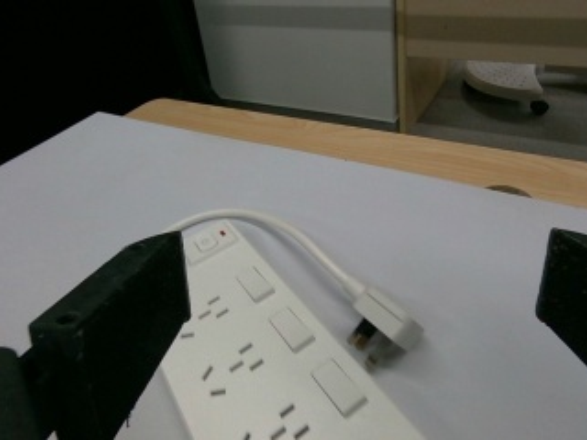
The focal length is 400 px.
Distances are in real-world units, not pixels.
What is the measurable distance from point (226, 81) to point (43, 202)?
150.1cm

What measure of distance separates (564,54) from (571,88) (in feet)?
1.965

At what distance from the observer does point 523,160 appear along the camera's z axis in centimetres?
37.7

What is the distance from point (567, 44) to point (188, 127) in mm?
1177

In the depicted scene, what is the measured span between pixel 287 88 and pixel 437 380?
62.93 inches

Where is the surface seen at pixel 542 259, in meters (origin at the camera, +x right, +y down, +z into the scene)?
(0.171, 0.027, 0.259)

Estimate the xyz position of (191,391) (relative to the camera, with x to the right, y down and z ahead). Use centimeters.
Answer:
(-5.2, 8.9, 21.2)

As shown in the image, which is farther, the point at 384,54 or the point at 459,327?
the point at 384,54

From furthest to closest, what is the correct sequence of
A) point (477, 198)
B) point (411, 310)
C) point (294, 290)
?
point (477, 198) → point (294, 290) → point (411, 310)

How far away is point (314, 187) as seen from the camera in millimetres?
367

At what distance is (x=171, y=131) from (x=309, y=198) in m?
0.245

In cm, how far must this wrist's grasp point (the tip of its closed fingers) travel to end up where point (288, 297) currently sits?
14.1

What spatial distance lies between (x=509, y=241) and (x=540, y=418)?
0.127m

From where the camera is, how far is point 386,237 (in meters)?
0.303

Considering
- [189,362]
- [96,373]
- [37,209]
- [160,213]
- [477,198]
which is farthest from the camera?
[37,209]

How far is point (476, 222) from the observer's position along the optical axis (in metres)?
0.296

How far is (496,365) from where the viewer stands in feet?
0.695

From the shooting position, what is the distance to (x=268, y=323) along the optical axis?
9.18 inches

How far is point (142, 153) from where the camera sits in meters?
0.479

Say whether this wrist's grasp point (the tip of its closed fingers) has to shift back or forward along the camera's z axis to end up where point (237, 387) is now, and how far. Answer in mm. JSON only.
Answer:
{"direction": "forward", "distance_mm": 96}

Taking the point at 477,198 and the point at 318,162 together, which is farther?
the point at 318,162

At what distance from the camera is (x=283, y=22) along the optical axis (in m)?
1.501

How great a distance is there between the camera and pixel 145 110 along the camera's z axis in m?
0.628

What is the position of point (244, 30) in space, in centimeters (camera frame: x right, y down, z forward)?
(-19.0, -75.7, 160.4)

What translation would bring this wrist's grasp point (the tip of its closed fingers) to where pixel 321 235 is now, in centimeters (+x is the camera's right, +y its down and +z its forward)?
(0.5, 0.6, 20.7)

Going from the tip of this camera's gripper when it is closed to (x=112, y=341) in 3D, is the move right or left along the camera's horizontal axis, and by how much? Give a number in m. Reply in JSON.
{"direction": "left", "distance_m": 0.048}

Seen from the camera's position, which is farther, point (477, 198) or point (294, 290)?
point (477, 198)
